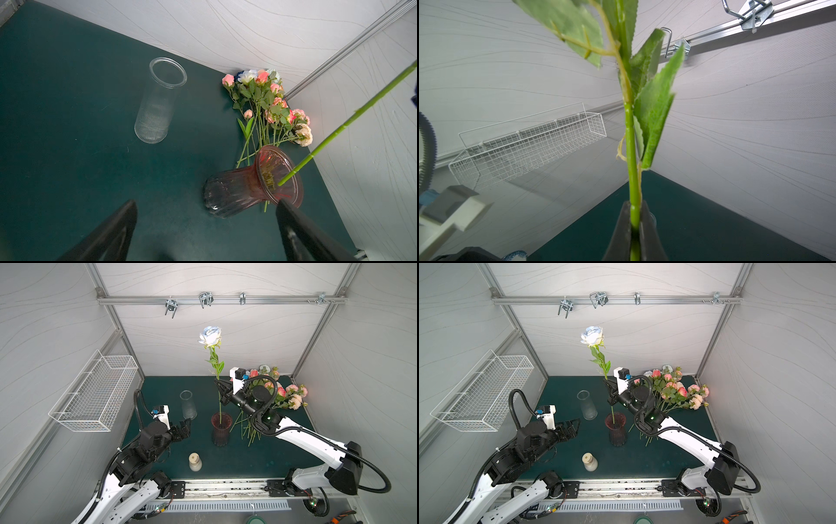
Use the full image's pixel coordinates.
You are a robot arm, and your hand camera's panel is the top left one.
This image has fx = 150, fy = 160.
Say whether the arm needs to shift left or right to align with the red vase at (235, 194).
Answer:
Right
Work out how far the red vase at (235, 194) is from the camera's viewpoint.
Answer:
Approximately 0.286 m
